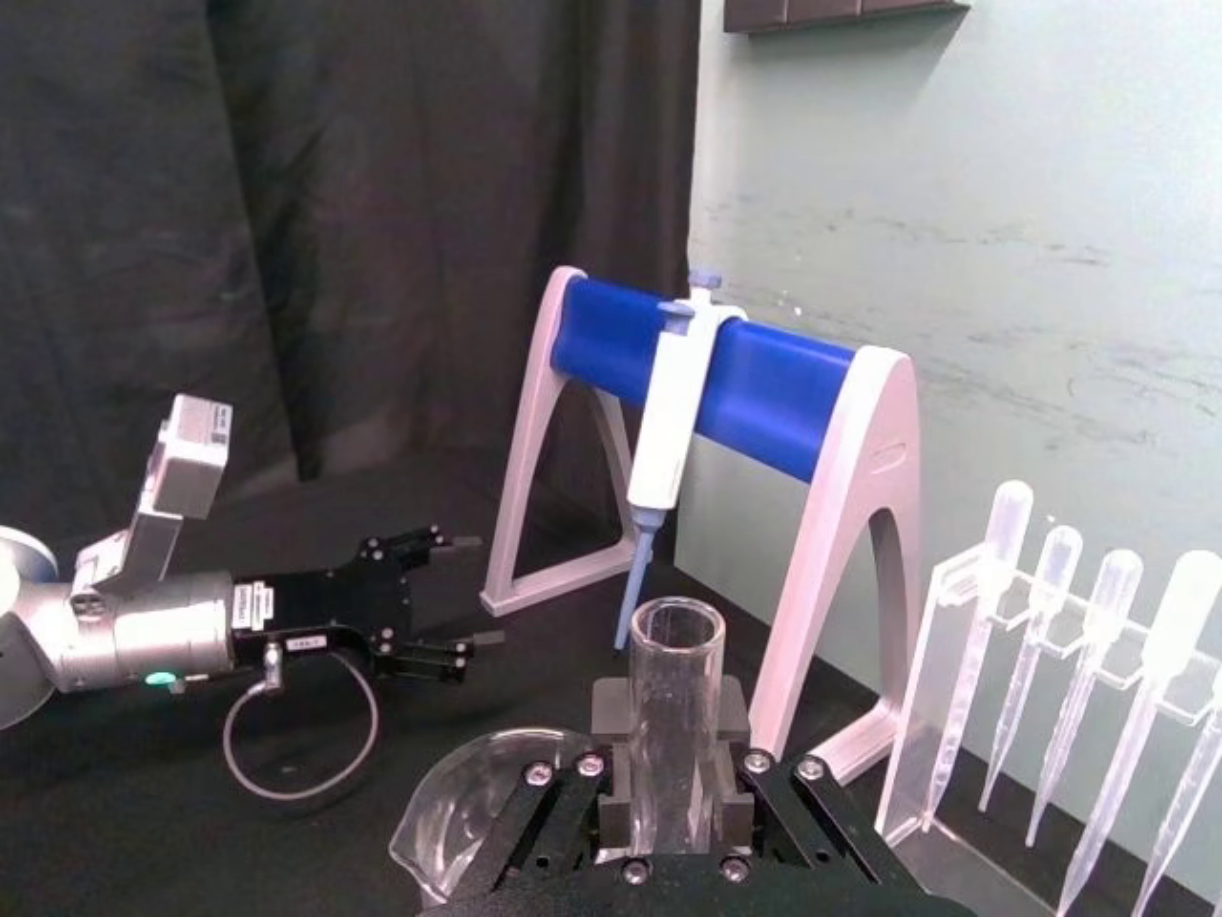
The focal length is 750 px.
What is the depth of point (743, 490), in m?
1.015
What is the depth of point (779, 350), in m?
0.398
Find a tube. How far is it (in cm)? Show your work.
Pixel: (676, 631)
Endpoints: (631, 726), (717, 727)
Size in pixels = √((717 − 631)² + (727 − 726)²) = 86 px
True size ≈ 1.6 cm
Depth = focal length × true size ÷ size in pixels = 750 × 1.6 ÷ 86 = 14.0 cm
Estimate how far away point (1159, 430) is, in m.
0.614
